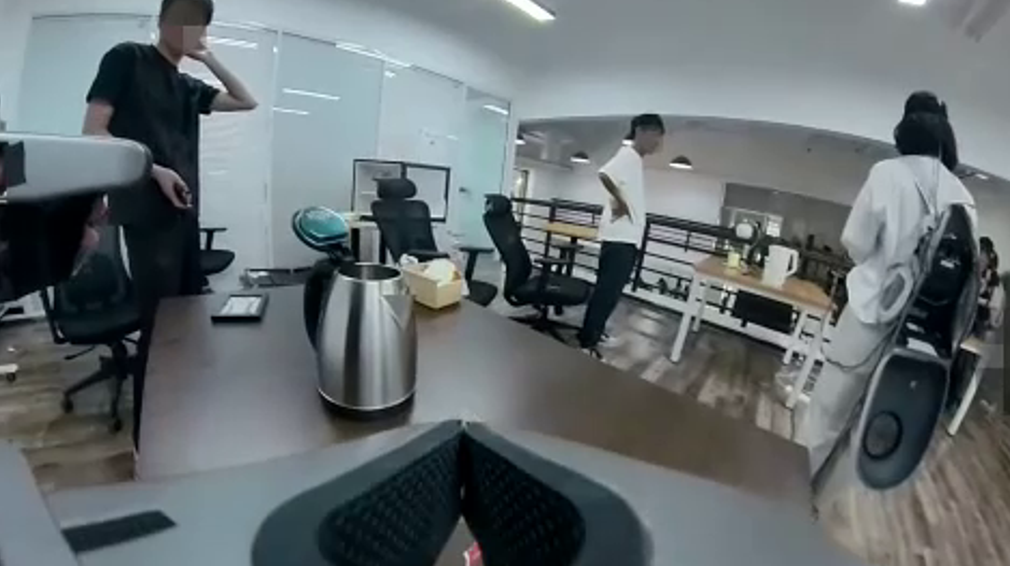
[INFO] object width the steel kettle: 14.2 centimeters
[INFO] the steel kettle major axis length: 22.2 centimeters
